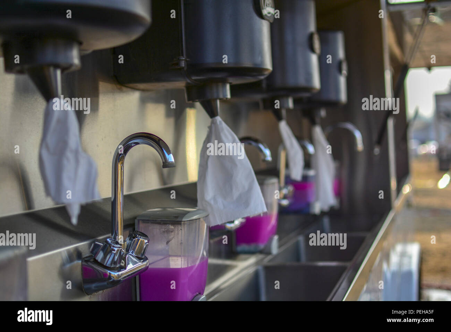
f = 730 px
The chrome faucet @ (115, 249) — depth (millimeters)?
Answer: 1126 mm
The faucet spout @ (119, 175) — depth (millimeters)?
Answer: 1158 mm
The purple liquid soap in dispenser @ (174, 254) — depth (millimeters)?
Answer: 1262 mm
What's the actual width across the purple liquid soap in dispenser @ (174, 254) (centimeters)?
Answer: 10.7 cm
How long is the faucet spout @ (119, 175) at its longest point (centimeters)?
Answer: 17.4 cm
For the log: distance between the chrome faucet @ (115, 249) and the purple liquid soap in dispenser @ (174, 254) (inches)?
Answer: 6.3 in
